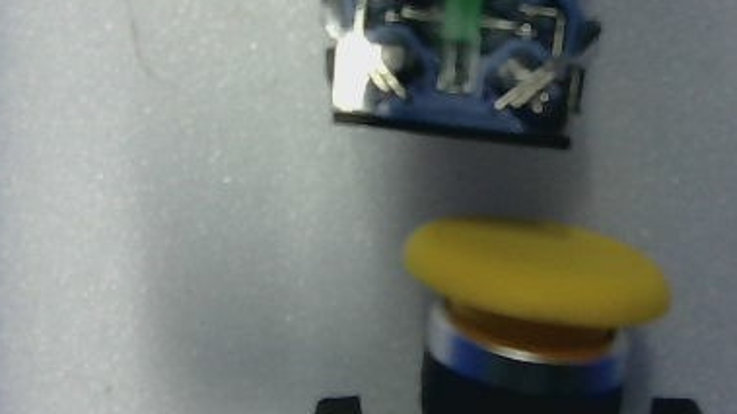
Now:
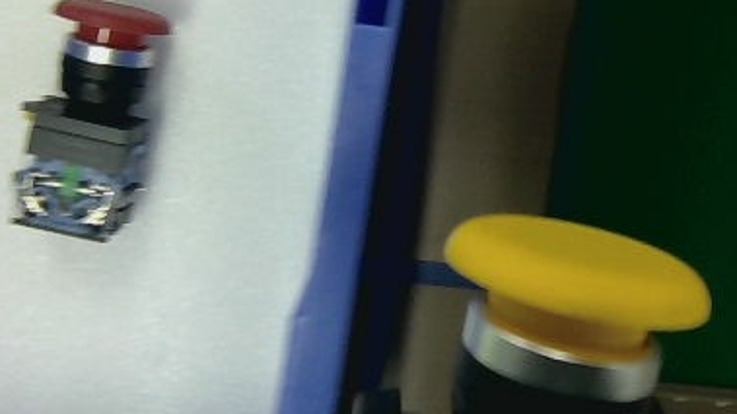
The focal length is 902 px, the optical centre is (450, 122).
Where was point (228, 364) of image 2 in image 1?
out of view
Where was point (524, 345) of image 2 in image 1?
moved
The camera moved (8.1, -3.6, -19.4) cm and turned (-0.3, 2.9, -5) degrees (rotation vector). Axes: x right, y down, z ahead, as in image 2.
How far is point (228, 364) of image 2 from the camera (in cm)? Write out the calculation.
Match in image 1: out of view, so can't triangulate
Depth by eye ≈ 35.3 cm
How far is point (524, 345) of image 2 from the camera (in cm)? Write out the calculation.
Match in image 1: it moved, so can't triangulate
Depth by eye ≈ 14.0 cm
